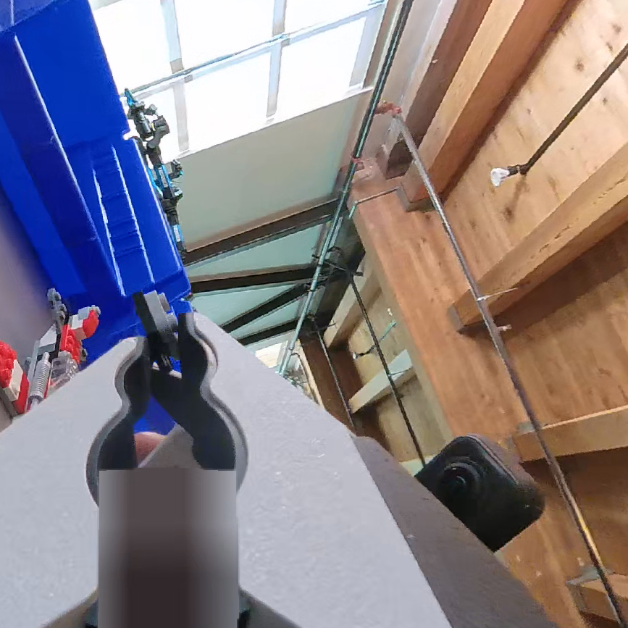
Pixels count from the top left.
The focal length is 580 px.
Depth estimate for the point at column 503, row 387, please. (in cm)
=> 551.6
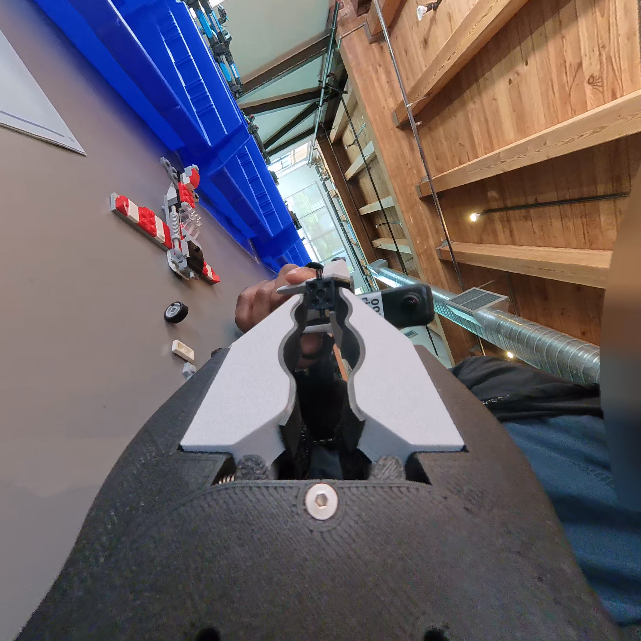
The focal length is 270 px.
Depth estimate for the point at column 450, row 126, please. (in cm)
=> 374.3
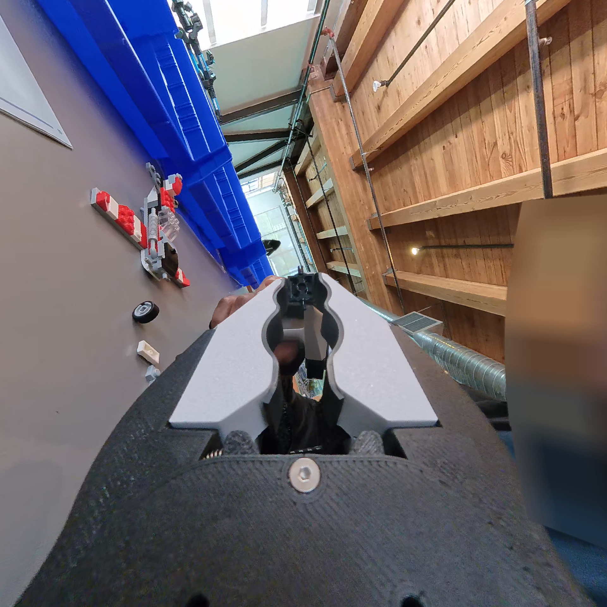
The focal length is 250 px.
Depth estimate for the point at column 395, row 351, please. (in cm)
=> 8.4
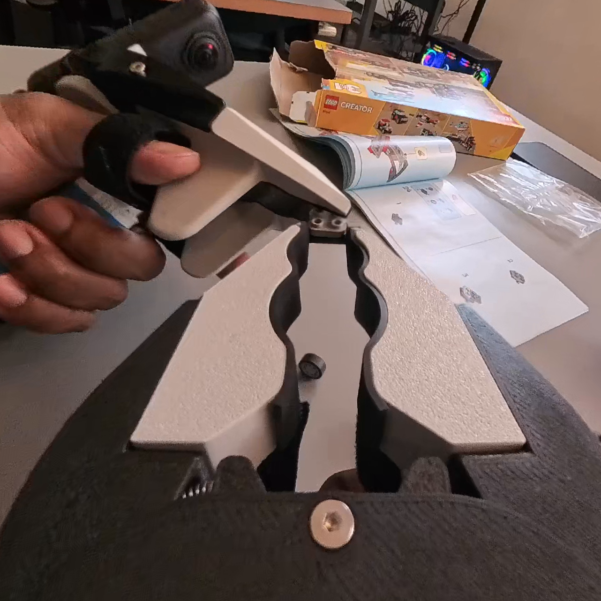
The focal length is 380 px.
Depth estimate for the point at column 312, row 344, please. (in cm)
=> 23.3
